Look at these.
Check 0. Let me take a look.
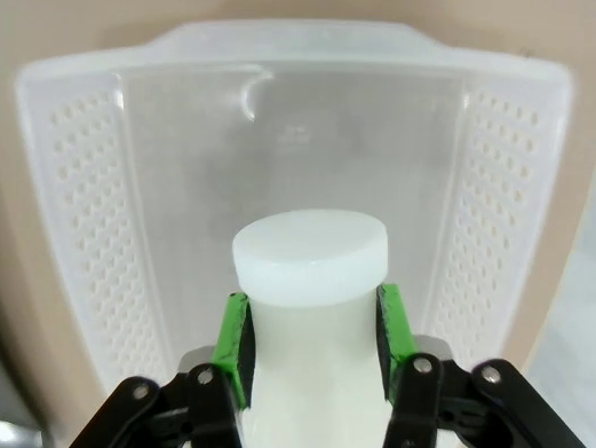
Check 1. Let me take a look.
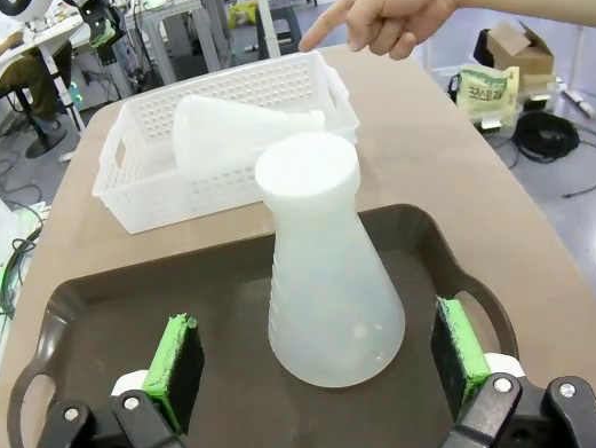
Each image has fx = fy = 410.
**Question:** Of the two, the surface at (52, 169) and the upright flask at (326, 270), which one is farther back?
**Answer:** surface at (52, 169)

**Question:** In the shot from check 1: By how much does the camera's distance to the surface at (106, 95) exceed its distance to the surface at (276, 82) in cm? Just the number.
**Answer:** 232.8

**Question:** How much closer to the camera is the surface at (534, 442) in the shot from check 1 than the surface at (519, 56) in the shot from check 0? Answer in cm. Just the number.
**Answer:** 11.3

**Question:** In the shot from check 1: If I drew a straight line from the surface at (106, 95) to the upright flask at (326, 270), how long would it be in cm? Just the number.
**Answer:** 322.7

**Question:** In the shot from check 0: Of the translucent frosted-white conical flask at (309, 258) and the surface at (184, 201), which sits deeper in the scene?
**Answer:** surface at (184, 201)

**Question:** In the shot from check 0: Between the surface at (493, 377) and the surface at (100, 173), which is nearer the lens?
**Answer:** surface at (493, 377)

